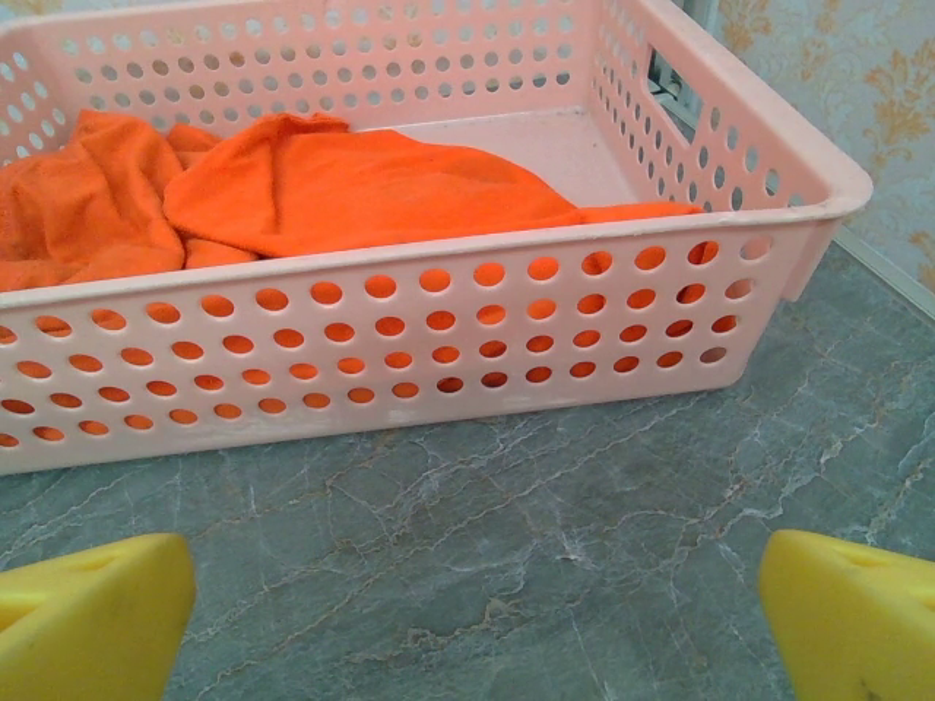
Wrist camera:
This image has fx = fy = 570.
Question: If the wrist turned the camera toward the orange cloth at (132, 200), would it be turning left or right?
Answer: left

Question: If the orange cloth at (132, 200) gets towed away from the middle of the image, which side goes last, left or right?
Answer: right

